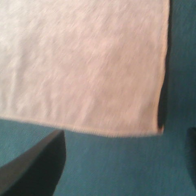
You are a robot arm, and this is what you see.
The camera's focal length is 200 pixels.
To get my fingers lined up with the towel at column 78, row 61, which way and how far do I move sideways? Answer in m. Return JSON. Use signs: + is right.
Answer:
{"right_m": -0.046}
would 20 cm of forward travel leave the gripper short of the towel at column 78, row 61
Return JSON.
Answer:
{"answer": false}
